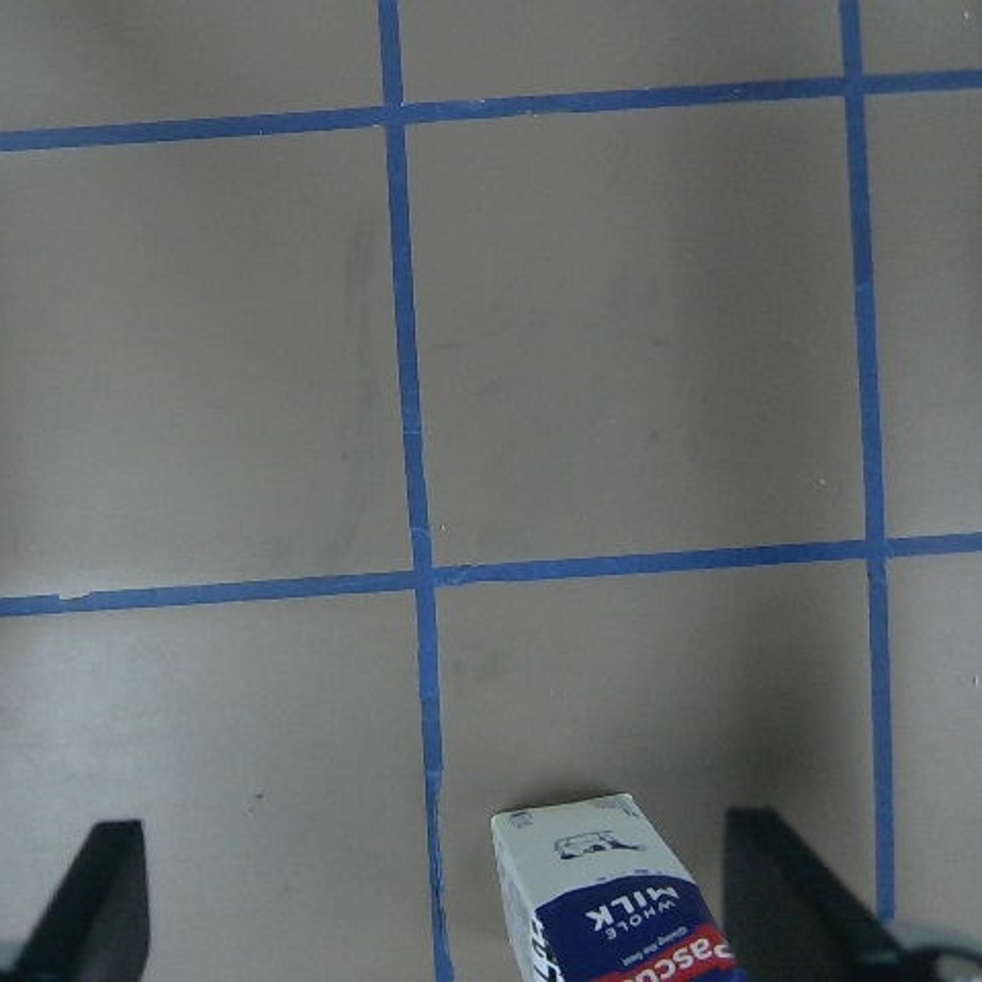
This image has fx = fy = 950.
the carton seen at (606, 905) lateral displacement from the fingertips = Right 8.6 centimetres
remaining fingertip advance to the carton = 20.7 centimetres
